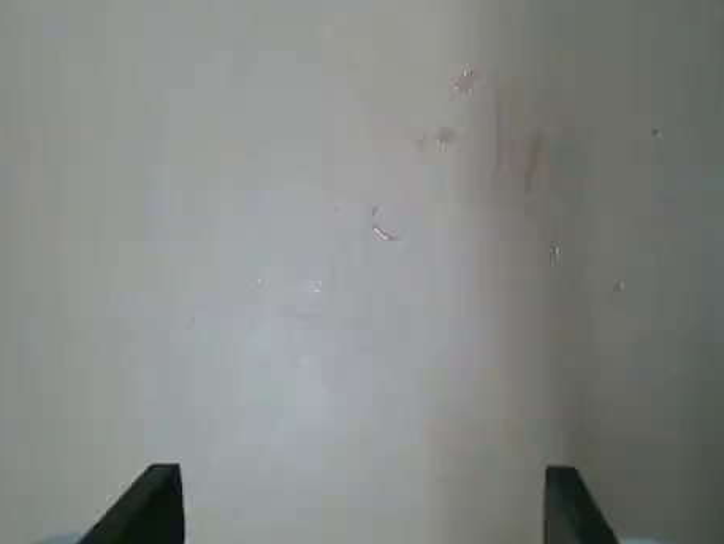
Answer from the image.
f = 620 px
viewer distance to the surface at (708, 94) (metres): 0.535
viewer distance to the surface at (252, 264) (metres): 0.598
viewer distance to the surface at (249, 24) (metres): 0.561
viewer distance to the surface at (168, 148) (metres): 0.586
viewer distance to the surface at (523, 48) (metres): 0.543
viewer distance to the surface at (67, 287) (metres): 0.617
